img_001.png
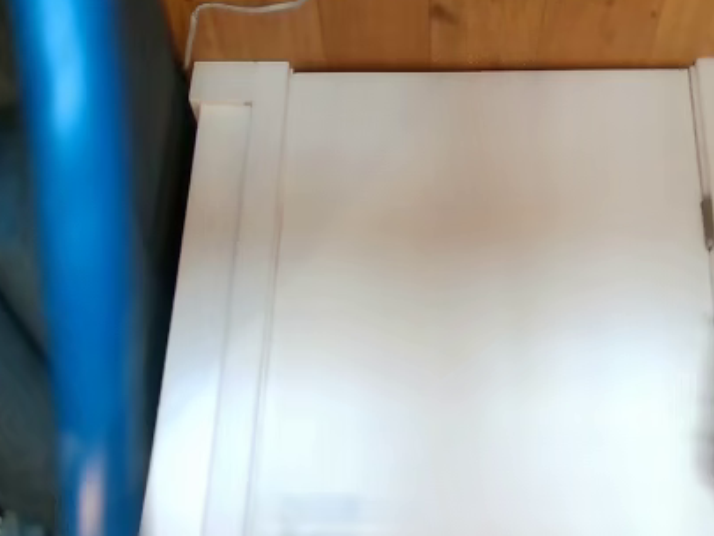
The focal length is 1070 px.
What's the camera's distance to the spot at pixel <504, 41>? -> 2.09 m
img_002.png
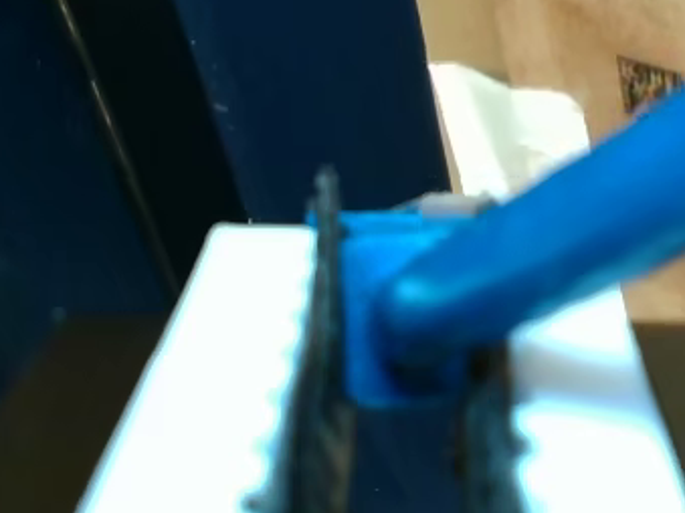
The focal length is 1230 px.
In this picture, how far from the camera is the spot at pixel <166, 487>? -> 0.07 m
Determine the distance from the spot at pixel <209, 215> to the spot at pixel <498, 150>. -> 0.15 m
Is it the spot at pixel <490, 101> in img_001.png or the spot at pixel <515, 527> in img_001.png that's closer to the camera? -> the spot at pixel <515, 527> in img_001.png
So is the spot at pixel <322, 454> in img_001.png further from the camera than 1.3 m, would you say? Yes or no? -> yes
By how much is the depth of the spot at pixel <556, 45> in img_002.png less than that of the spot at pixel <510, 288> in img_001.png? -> 1.62 m
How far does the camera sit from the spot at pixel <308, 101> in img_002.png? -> 0.43 m
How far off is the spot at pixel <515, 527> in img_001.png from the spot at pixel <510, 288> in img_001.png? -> 0.43 m
